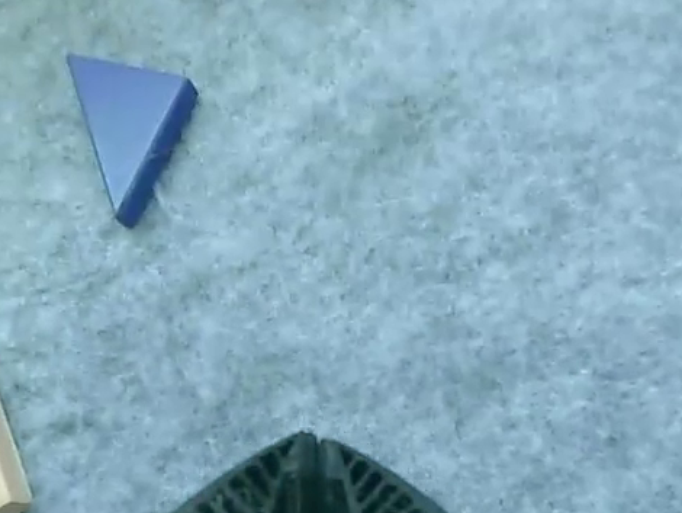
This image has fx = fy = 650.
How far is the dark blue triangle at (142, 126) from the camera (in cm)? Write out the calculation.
True size ~ 3.1 cm
Opposite edges: (91, 143), (192, 111)
Size in the image = sqrt((192 - 91)**2 + (143 - 111)**2) = 106 px
Depth = focal length * true size / size in the image = 650 * 3.1 / 106 = 19.0 cm
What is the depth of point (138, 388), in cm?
17.2
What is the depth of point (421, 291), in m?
0.163
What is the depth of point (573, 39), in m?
0.175
